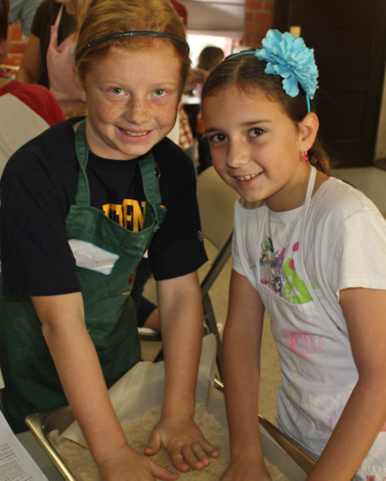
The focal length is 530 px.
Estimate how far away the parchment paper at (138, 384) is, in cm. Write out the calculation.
Endpoints: (60, 435), (214, 372)
Real size ≈ 30.0 cm
Size in the image = √((214 − 60)² + (435 − 372)²) = 166 px
Depth = focal length × real size ÷ size in the image = 530 × 30.0 ÷ 166 = 95.8 cm
